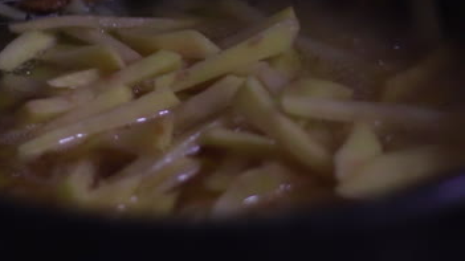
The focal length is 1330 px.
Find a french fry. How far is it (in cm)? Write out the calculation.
Pixel: (98, 23)
Edge pixels: (9, 25), (195, 21)
Span in the image = sqrt((195 - 9)^2 + (25 - 21)^2) = 186 px
Actual span ≈ 8.2 cm
Distance = focal length * actual span / span in the image = 1330 * 8.2 / 186 = 58.6 cm
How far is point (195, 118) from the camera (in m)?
0.533
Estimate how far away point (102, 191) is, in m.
0.495
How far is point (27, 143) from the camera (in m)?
0.521
